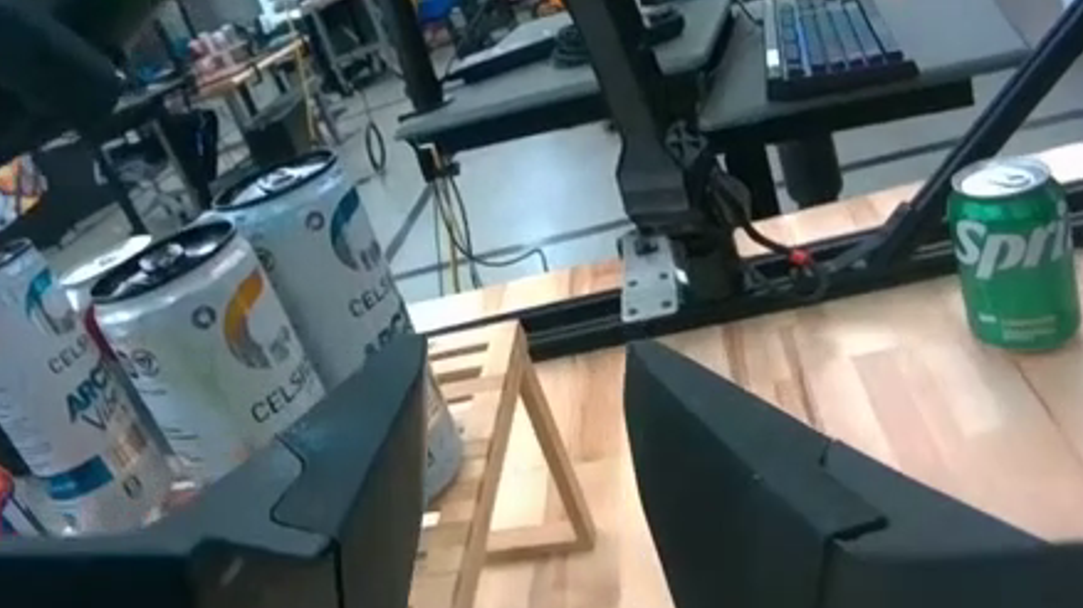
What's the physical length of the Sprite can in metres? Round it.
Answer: approximately 0.13 m
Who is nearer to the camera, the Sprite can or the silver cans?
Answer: the silver cans
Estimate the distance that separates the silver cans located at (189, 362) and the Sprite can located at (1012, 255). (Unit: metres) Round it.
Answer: approximately 0.51 m
